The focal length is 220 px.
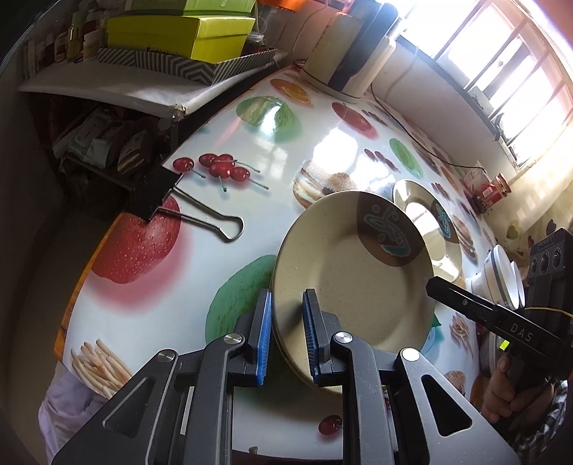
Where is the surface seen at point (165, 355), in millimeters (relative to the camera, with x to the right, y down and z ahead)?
(-44, 43, 65)

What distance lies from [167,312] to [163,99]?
0.24m

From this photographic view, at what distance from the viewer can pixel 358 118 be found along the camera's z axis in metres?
0.34

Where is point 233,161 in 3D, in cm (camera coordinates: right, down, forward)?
(-4.7, -7.3, 18.9)

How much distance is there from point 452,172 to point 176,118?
67.2cm

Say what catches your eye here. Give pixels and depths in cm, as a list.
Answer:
- binder clip [178,204]: 15.2 cm

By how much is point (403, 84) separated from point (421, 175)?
1.193 feet

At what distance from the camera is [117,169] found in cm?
39.9

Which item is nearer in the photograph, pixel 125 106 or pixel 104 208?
pixel 125 106

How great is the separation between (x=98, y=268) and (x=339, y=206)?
174mm

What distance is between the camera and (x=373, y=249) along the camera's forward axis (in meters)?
0.16

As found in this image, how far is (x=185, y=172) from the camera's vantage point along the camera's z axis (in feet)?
0.54

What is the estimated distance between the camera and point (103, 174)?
390mm

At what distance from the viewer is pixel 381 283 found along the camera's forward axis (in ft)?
0.52

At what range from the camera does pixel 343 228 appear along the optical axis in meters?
0.15

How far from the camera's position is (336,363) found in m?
0.07

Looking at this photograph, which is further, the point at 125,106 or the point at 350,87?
the point at 350,87

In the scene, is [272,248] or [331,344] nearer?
[331,344]
